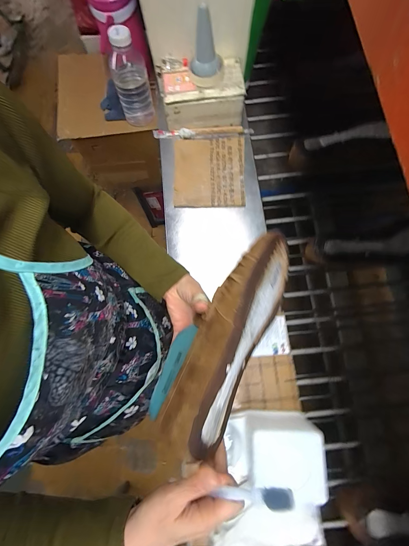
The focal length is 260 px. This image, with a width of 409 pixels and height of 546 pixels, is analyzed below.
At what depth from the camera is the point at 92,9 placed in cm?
63.9

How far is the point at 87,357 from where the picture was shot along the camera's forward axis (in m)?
0.209

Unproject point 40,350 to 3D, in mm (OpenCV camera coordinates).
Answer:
(-111, 52, 172)

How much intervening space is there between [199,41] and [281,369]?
0.720m

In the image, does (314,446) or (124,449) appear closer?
(314,446)

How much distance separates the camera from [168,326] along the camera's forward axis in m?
0.475

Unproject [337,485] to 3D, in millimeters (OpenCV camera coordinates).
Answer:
(261, 418, 507)

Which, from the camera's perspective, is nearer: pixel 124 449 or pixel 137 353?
pixel 137 353

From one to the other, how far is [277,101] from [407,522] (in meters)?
0.997

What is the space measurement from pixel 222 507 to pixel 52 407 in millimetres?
202

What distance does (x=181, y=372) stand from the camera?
0.990ft

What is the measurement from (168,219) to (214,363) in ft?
1.372

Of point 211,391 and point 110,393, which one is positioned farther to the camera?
point 110,393

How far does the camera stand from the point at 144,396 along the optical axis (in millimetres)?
389

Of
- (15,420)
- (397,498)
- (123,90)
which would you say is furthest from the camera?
(123,90)

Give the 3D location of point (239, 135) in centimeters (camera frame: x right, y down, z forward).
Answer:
(9.3, -36.3, 67.3)

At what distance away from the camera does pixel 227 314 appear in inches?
11.34

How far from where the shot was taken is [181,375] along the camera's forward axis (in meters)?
0.300

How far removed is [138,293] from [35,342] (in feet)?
0.775

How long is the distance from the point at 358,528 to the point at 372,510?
49 mm

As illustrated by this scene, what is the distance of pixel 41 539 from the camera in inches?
10.24

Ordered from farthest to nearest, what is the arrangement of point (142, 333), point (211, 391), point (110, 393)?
point (142, 333) → point (110, 393) → point (211, 391)

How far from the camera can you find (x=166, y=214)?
2.045 feet
